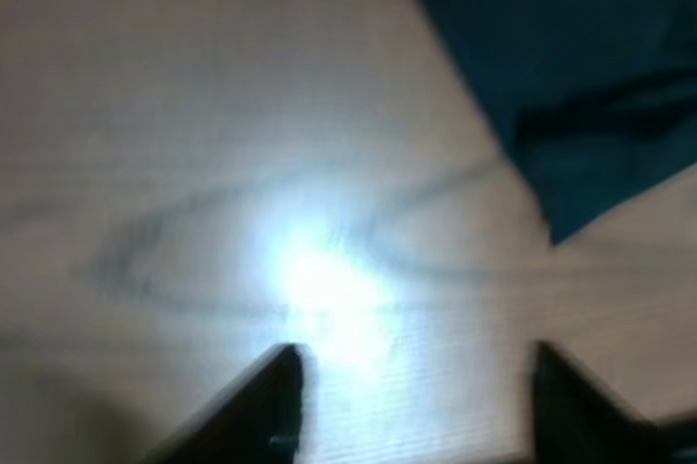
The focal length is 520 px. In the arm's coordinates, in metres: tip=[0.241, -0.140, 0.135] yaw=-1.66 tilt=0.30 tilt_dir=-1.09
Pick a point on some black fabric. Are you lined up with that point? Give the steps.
Black fabric: at (669, 24)
Where the gripper would land: (321, 164)
Offset right in the picture ~ 0.167 m
Offset up in the picture ~ 0.061 m
Picture right, in the arm's axes = (cos(yaw), sin(yaw)) = (cos(-1.66), sin(-1.66)) = (-0.089, -0.996)
Picture up, in the arm's axes = (-sin(yaw), cos(yaw)) = (0.996, -0.089)
Move = offset right * picture right + offset up * picture up = 0.167 * (-0.089, -0.996) + 0.061 * (0.996, -0.089) = (0.046, -0.172) m
New position = tip + move = (0.241, -0.140) + (0.046, -0.172) = (0.287, -0.312) m
Distance to move = sqrt(0.046**2 + (-0.172)**2) = 0.178 m
Lined up (within 0.02 m)? 0.178 >= 0.02, so no
